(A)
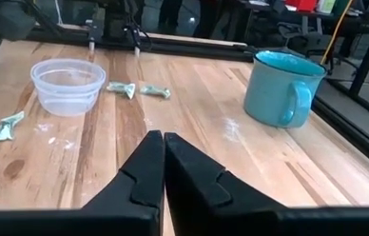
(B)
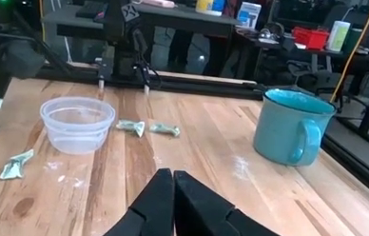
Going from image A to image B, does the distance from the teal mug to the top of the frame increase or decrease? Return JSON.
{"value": "increase"}
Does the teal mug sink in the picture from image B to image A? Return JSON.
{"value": "no"}
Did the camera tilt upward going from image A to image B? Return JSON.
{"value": "yes"}
